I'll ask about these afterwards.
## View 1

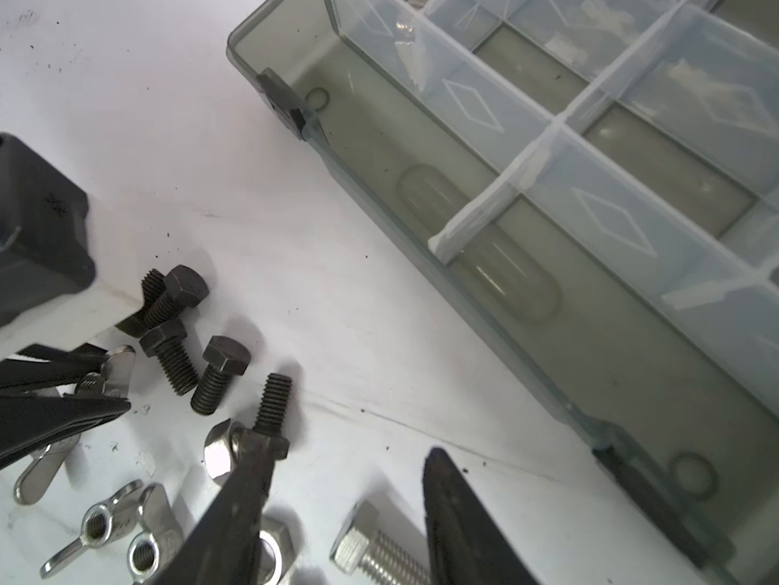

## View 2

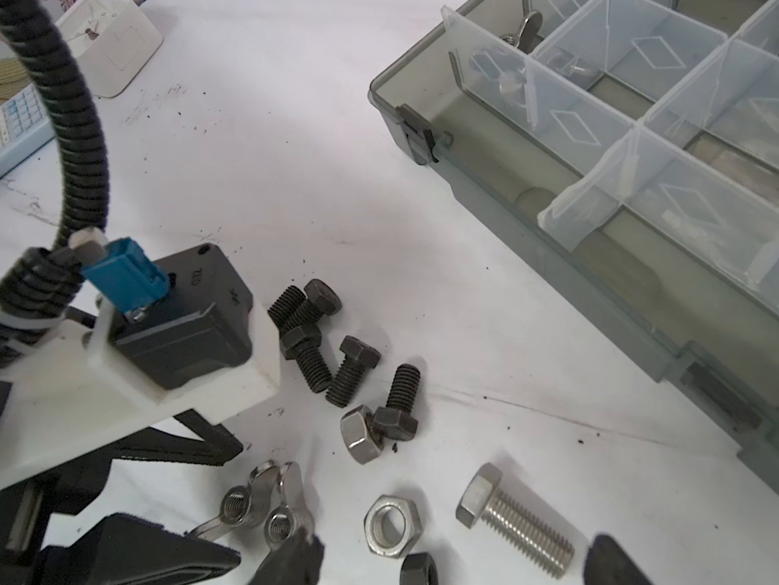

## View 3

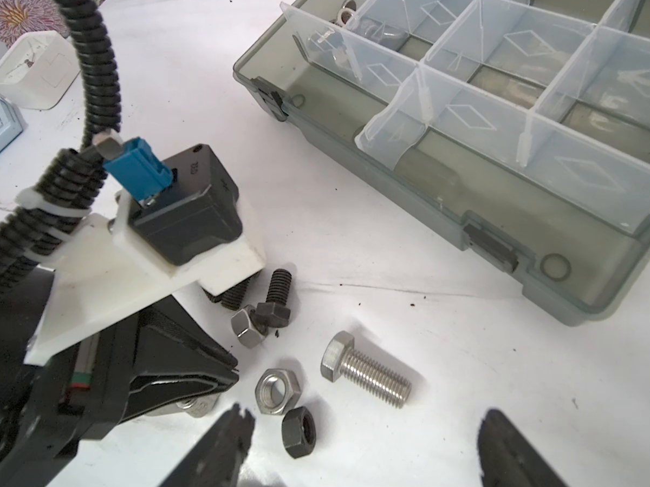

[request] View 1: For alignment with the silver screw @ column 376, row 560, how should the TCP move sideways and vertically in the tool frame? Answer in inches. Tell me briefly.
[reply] 0.6 inches to the right and 3.2 inches down.
